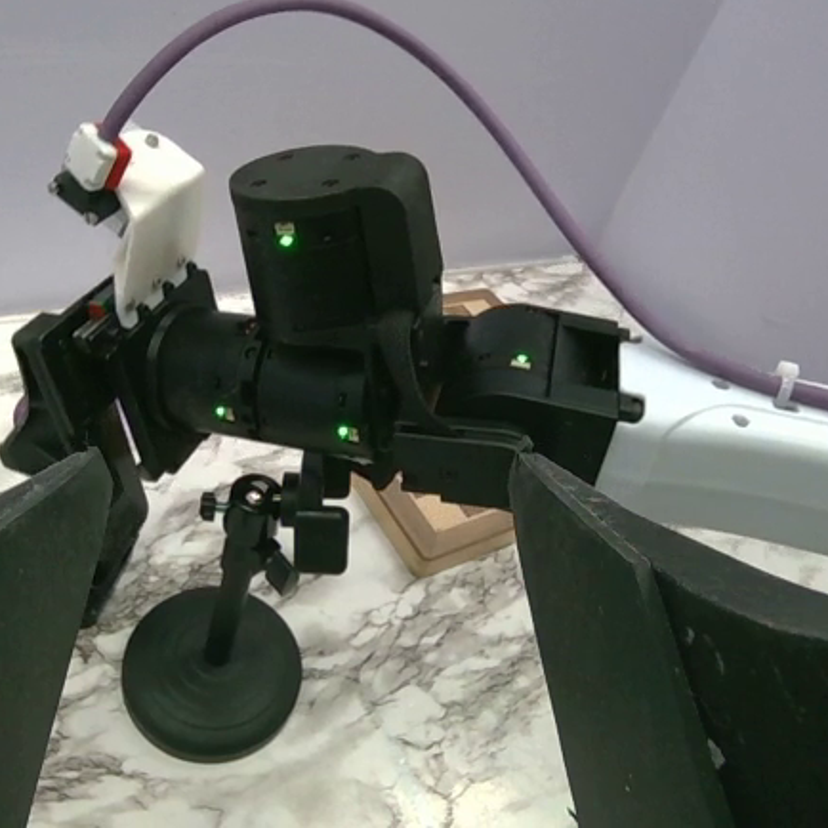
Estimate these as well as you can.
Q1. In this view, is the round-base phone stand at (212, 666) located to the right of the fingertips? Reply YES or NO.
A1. NO.

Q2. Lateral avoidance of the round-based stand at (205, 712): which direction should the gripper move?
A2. right

